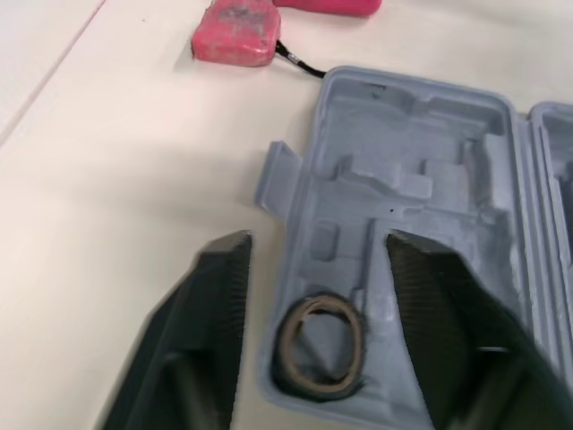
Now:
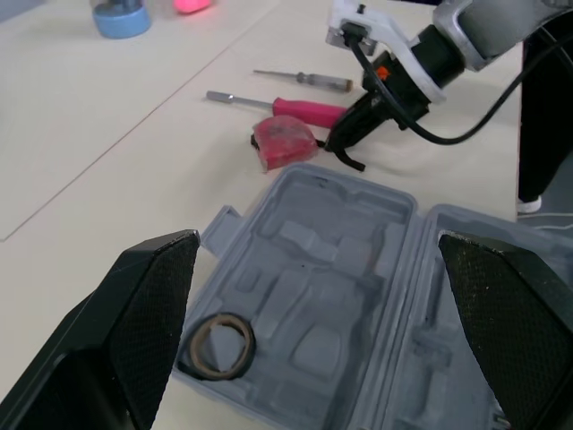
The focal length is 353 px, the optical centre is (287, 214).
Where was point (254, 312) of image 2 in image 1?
[352, 285]
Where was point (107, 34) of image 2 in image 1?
out of view
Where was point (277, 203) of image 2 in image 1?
[327, 128]
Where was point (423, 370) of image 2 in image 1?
out of view
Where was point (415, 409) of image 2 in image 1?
out of view
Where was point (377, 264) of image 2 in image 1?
[492, 193]
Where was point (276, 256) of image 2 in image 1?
[352, 202]
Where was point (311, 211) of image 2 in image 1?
[374, 133]
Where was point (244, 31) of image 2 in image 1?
out of view
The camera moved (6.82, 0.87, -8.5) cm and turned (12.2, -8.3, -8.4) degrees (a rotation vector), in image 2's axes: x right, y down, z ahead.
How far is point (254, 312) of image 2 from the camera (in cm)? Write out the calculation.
In image 1: (352, 285)
Lens distortion: small
With the camera's turn undone = (352, 285) rotated by (-12.2, 8.3, 8.4) degrees = (395, 386)
Shift in x = 395 - 254 = 141 px
Pixels from centre = 395 - 287 = 108 px
Depth = (focal length * move right - pixels from centre * move ahead) / shift = (353 * 6.82 - 108 * (-8.5)) / 141 = (2407.46 - (-918)) / 141 = 3325.46 / 141 = 23.6 cm
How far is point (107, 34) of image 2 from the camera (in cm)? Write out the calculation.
In image 1: out of view, so can't triangulate
Depth ≈ 52.2 cm
